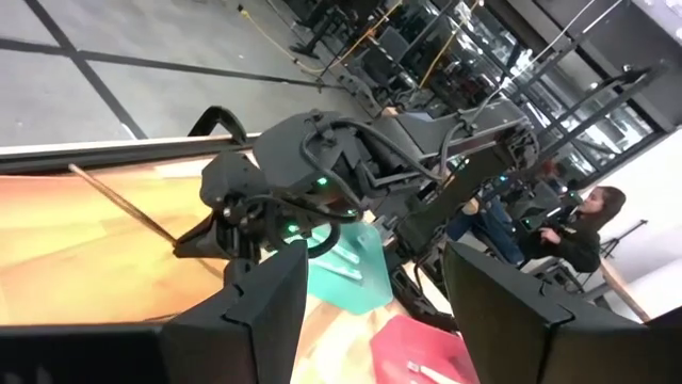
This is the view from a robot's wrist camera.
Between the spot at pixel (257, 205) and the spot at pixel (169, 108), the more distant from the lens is the spot at pixel (169, 108).
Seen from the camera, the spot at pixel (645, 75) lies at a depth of 1.63 m.
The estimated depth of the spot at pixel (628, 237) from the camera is 3.99 m.
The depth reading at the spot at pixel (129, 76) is 1.88 m.
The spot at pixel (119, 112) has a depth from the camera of 1.66 m.
